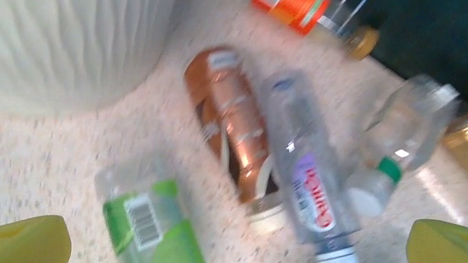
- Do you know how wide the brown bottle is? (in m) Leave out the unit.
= 0.048
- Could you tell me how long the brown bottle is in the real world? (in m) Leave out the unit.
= 0.161
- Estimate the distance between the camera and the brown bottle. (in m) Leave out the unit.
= 0.283
